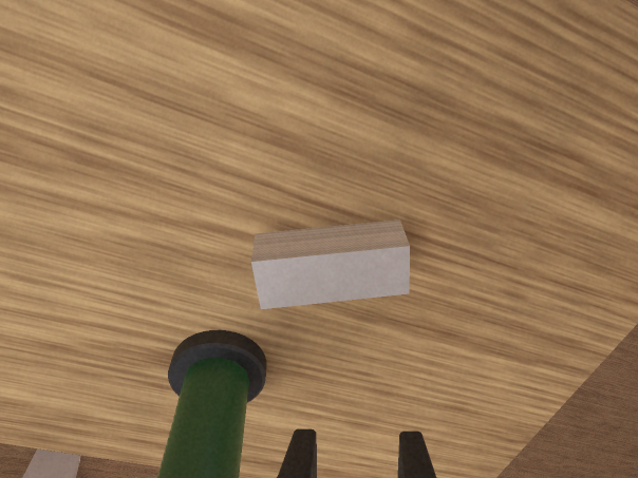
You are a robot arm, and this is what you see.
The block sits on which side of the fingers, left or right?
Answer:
left
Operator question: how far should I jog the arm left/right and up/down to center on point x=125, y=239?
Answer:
left: 19.0 centimetres / up: 0.2 centimetres
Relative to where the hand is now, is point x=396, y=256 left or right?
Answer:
right
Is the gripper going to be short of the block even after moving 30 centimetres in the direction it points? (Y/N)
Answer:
N
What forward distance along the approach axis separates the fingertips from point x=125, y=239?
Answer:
approximately 24.2 centimetres
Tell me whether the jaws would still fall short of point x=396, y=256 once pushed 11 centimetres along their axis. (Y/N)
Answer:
Y
